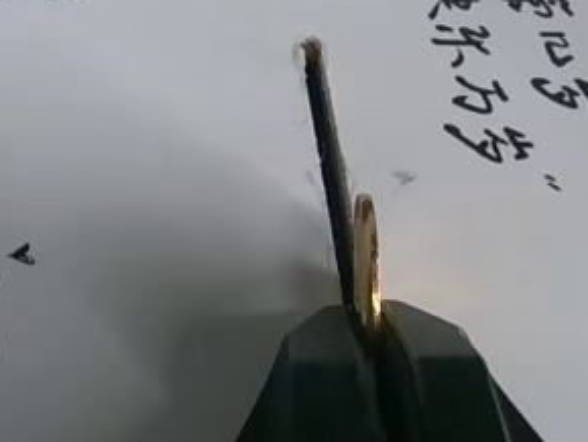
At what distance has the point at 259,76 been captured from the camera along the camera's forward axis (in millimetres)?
134

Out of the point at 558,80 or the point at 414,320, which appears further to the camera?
the point at 558,80

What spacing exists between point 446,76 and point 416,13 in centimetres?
1.5

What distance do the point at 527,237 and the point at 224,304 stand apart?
0.048 m

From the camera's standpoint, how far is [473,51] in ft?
0.474

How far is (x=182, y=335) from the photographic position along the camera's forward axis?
10.5 centimetres

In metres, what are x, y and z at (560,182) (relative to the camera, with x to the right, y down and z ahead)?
(0.043, -0.006, 0.130)

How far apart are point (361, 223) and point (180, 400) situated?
34mm

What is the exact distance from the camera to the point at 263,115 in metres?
0.129

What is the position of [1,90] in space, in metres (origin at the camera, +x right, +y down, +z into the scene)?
(-0.046, -0.020, 0.127)

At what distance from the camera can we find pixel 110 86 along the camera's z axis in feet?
0.423

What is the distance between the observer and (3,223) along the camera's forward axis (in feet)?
0.368

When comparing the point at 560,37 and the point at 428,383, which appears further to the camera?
the point at 560,37

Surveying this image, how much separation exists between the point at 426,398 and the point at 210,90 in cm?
7.3

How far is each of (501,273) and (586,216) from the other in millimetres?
20

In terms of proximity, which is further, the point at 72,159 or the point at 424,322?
the point at 72,159

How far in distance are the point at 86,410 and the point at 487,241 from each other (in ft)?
0.205

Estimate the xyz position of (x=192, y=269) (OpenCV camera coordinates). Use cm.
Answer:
(-1.4, 0.7, 11.1)

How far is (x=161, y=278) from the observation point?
11.0 centimetres

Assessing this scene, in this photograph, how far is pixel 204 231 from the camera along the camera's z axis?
115 millimetres

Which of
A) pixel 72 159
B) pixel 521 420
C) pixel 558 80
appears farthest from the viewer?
pixel 558 80

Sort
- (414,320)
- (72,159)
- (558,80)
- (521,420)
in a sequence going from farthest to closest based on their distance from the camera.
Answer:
1. (558,80)
2. (72,159)
3. (414,320)
4. (521,420)

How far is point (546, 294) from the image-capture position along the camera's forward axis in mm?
117
